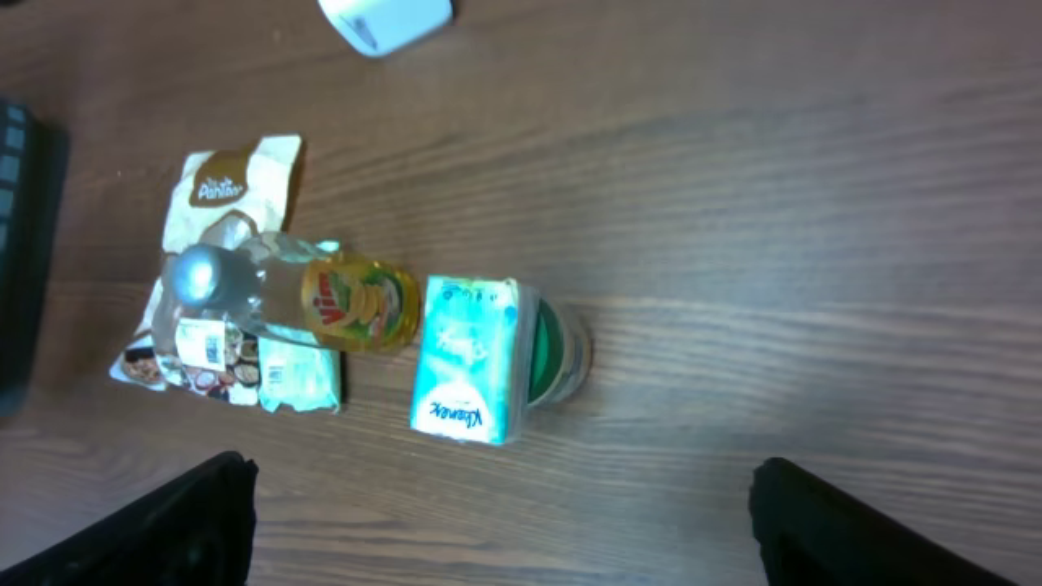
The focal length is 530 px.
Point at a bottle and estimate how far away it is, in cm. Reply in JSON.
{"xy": [305, 295], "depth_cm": 28.6}
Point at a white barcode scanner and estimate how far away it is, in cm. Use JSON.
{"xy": [385, 31], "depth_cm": 41.0}
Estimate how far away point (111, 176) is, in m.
0.564
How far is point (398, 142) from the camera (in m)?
0.417
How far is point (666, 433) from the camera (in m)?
0.307
